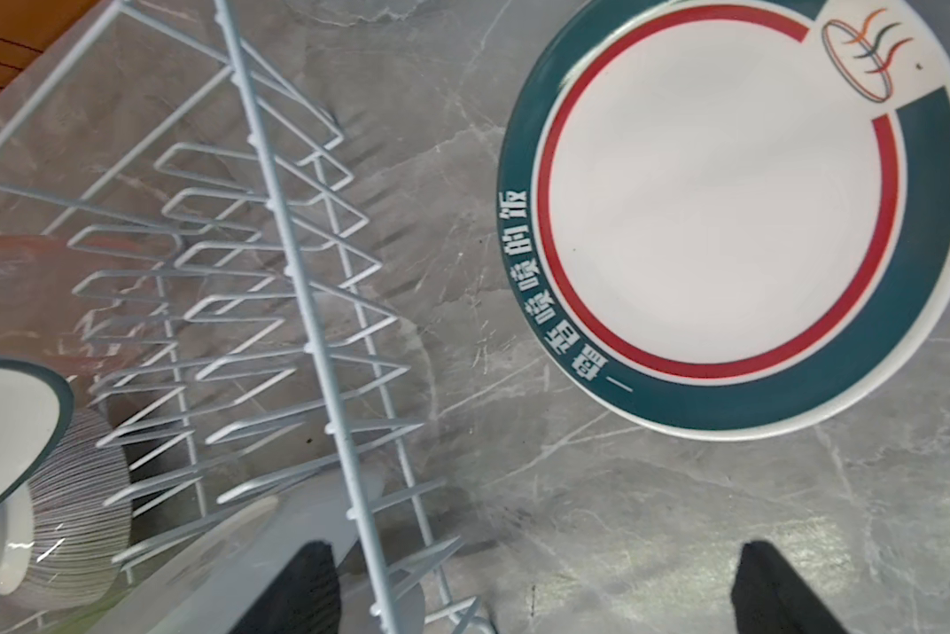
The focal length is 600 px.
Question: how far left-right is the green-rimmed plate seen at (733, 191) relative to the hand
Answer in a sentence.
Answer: The lateral shift required before the jaws line up with the green-rimmed plate is 7.8 cm right.

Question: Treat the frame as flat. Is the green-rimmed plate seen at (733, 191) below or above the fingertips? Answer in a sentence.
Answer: The green-rimmed plate seen at (733, 191) appears above the fingertips in the frame.

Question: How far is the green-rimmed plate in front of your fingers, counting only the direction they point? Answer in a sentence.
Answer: Only counting the approach direction, the green-rimmed plate is forward of the fingertip plane by 16.0 cm.

